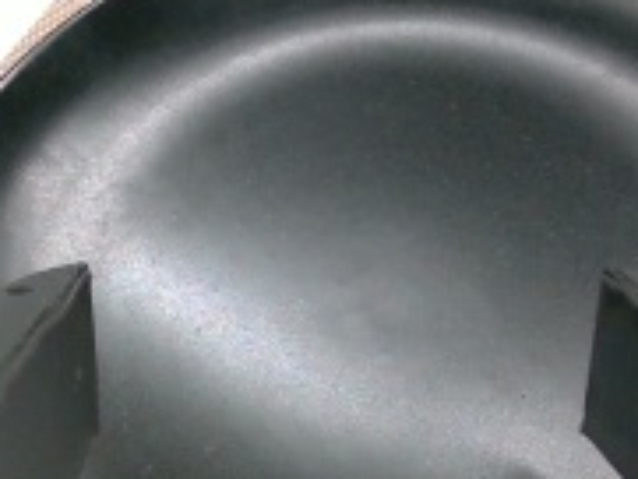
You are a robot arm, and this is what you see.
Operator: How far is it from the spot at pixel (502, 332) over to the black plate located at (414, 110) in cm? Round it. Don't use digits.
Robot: Six centimetres.
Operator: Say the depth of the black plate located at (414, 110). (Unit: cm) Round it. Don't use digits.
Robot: Nineteen centimetres.
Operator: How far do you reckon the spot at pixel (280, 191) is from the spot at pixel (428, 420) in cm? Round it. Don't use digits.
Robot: Six centimetres.
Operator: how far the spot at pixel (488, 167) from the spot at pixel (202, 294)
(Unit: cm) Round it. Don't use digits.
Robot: Seven centimetres.
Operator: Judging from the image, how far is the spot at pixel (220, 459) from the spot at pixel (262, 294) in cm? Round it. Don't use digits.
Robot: Four centimetres.
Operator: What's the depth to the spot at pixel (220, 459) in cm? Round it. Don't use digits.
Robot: Fifteen centimetres.
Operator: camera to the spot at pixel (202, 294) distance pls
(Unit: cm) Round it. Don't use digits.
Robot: Seventeen centimetres.
